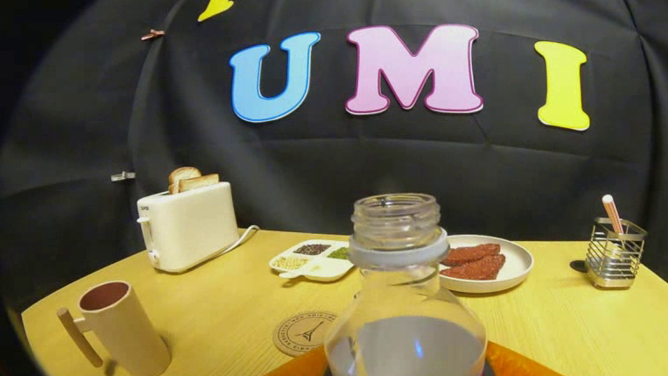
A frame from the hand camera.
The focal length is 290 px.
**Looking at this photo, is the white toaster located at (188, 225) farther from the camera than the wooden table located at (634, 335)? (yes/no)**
Yes

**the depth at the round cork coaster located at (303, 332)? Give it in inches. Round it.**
11 in

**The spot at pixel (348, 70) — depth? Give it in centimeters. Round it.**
71 cm

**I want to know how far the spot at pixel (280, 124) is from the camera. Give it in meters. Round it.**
0.80 m

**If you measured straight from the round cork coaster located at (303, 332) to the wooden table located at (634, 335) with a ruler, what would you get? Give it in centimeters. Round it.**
39 cm

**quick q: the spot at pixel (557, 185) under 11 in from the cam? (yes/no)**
No

